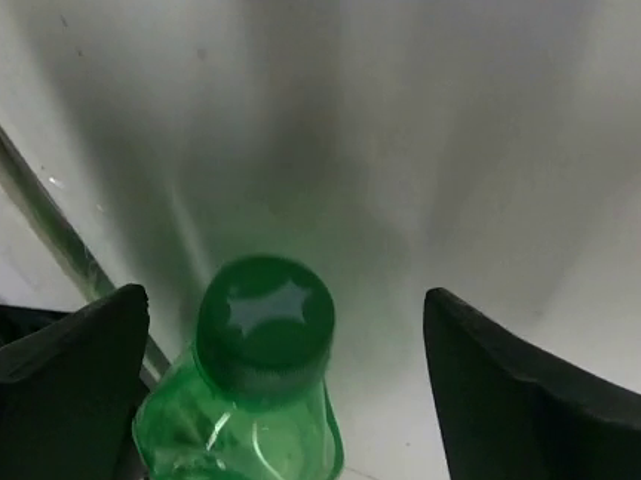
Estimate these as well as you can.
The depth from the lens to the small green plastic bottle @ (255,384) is 12cm.
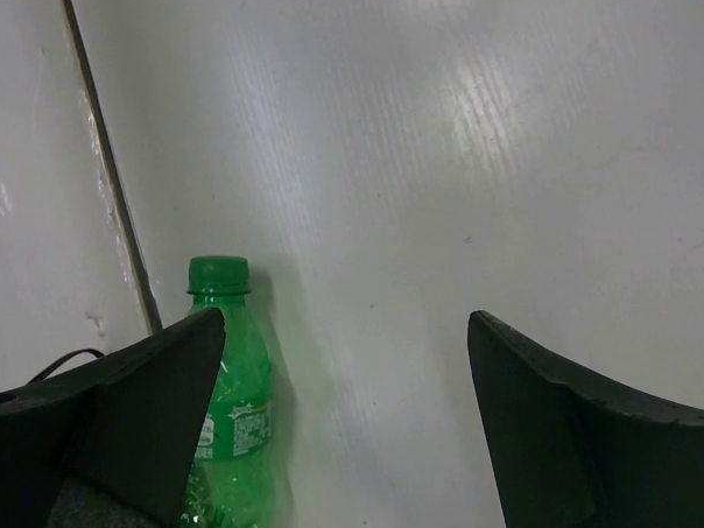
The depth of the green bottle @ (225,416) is 22cm.
